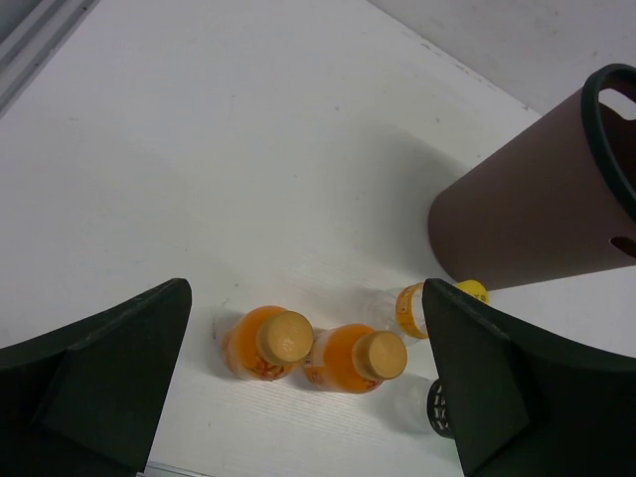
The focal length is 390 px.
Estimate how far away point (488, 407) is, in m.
0.091
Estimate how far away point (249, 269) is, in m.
0.409
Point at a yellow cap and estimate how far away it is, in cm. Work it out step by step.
Location: (285, 337)
Endpoints: (260, 351), (311, 326)
Size in the image = sqrt((311 - 260)^2 + (351 - 326)^2) = 57 px
Actual size: about 4.2 cm
Depth = focal length * actual size / size in the image = 390 * 4.2 / 57 = 28.7 cm
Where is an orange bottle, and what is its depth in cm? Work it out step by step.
Location: (352, 358)
Endpoints: (352, 391), (359, 324)
Size in the image = sqrt((359 - 352)^2 + (391 - 324)^2) = 67 px
Actual size: about 5.8 cm
Depth = focal length * actual size / size in the image = 390 * 5.8 / 67 = 33.8 cm
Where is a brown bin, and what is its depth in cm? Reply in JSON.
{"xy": [544, 211], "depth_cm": 36.2}
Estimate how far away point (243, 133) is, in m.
0.457
